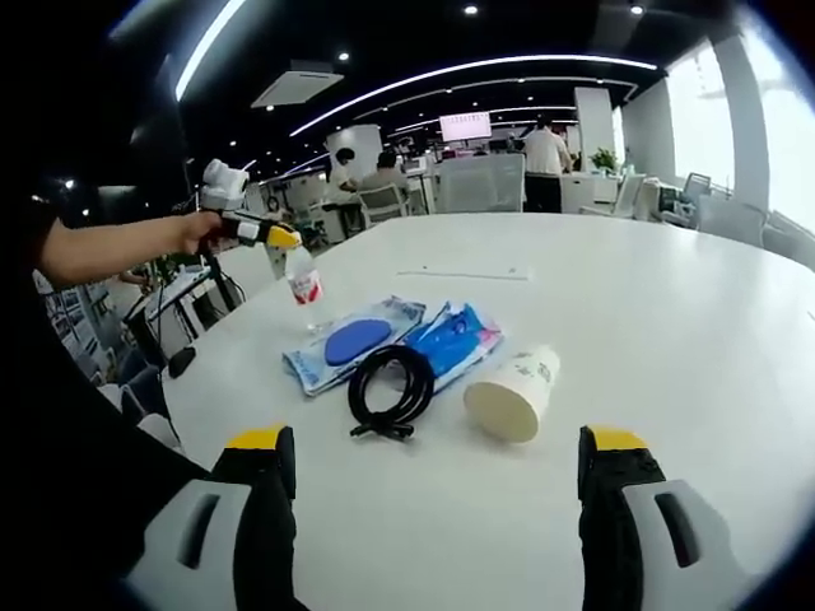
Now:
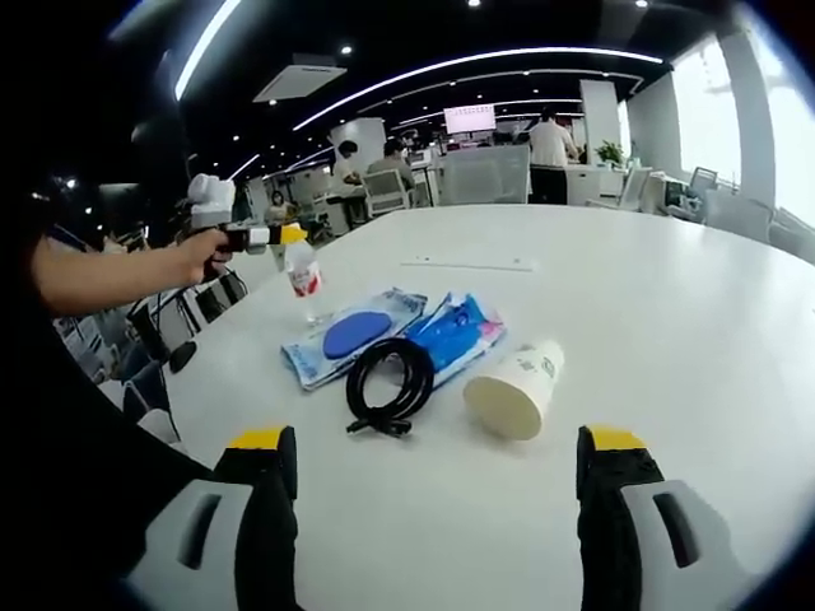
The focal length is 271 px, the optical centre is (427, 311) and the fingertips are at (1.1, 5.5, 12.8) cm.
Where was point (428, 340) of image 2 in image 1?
[427, 347]
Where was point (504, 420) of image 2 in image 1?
[503, 424]
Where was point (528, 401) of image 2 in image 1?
[526, 404]
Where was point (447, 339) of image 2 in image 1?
[446, 346]
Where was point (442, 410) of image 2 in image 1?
[442, 414]
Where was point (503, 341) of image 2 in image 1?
[501, 348]
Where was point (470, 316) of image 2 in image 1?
[468, 323]
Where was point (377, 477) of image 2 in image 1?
[380, 480]
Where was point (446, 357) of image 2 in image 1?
[445, 363]
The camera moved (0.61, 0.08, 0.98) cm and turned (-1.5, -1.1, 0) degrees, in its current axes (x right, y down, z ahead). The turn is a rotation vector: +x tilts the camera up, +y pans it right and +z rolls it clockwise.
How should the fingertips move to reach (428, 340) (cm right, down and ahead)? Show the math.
In image 1: (427, 347)
Lens distortion: small
Without the rotation = (427, 347) rotated by (1.5, 1.1, 0) degrees = (432, 340)
Shift in x = 432 - 428 = 4 px, too small to triangulate
Estimated depth ~ 33.6 cm
Right of the camera = (x - centre x) * depth / focal length = (428 - 427) * 33.6 / 271 = 0.1 cm
Down from the camera = (y - centre y) * depth / focal length = (340 - 311) * 33.6 / 271 = 3.6 cm
Offset = (right, down, depth) - fingertips = (0.1, 3.6, 33.6) - (1.1, 5.5, 12.8) = (-1.0, -1.9, 20.8) cm
If I closed now, would that point be between the fingertips? no
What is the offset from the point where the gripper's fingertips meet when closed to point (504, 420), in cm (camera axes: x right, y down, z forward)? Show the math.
In image 1: (503, 424)
Lens distortion: small
Without the rotation = (503, 424) rotated by (1.5, 1.1, 0) degrees = (508, 416)
Shift in x = 508 - 504 = 4 px, too small to triangulate
Estimated depth ~ 21.0 cm
Right of the camera ~ 6.6 cm
Down from the camera ~ 9.2 cm
Offset = (right, down, depth) - fingertips = (6.6, 9.2, 21.0) - (1.1, 5.5, 12.8) = (5.5, 3.7, 8.2) cm
If I closed now, would that point be between the fingertips? no
